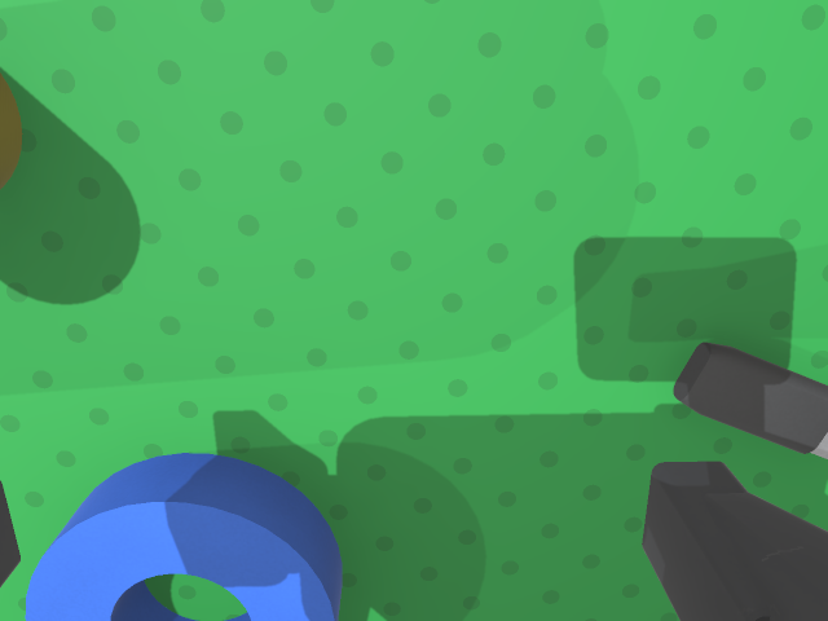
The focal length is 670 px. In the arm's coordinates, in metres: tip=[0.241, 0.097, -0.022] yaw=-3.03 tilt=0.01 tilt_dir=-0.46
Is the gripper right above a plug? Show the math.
Plug: pixel (756, 397)
Where the gripper would land: (358, 349)
Error right in the image ≈ 0.087 m
Error up in the image ≈ -0.010 m
Image right, in the arm's axes = (cos(yaw), sin(yaw)) = (cos(-3.03), sin(-3.03)) = (-0.994, -0.111)
Image up, in the arm's axes = (-sin(yaw), cos(yaw)) = (0.111, -0.994)
Move = error right × image right + error up × image up = 0.087 × (-0.994, -0.111) + (-0.010) × (0.111, -0.994) = (-0.088, 0.000) m
Goal = tip + move = (0.241, 0.097) + (-0.088, 0.000) = (0.153, 0.097) m
Distance to move = √((-0.088)² + 0.000²) = 0.088 m
Lined up (within 0.02 m)? 0.088 ≥ 0.02, so no
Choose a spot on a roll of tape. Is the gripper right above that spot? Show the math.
Roll of tape: pixel (192, 534)
Where the gripper would land: (358, 349)
Error right in the image ≈ -0.035 m
Error up in the image ≈ -0.033 m
Image right, in the arm's axes = (cos(yaw), sin(yaw)) = (cos(-3.03), sin(-3.03)) = (-0.994, -0.111)
Image up, in the arm's axes = (-sin(yaw), cos(yaw)) = (0.111, -0.994)
Move = error right × image right + error up × image up = -0.035 × (-0.994, -0.111) + (-0.033) × (0.111, -0.994) = (0.031, 0.037) m
Goal = tip + move = (0.241, 0.097) + (0.031, 0.037) = (0.272, 0.134) m
Distance to move = √(0.031² + 0.037²) = 0.048 m
Lined up (within 0.02 m)? 0.048 ≥ 0.02, so no
